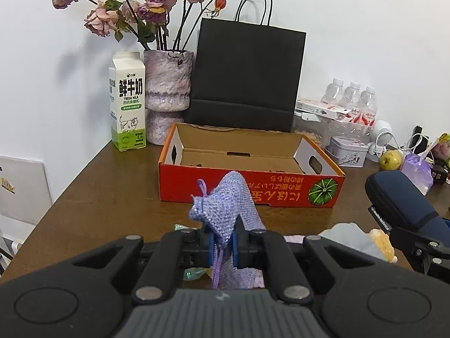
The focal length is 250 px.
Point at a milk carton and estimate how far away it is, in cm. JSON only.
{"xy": [127, 71], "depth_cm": 50.9}
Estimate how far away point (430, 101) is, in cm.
69.6
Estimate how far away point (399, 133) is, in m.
0.746
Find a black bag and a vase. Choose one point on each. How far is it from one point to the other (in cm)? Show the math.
Black bag: at (246, 74), depth ≈ 56.8 cm
Vase: at (169, 69), depth ≈ 54.5 cm
Gap across the image ≈ 17.7 cm
Depth gap = 56.8 - 54.5 = 2.3 cm
Straight-line distance = sqrt(gap across the image^2 + depth gap^2) = sqrt(17.7^2 + 2.3^2) = 17.8 cm
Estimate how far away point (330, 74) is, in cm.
67.3
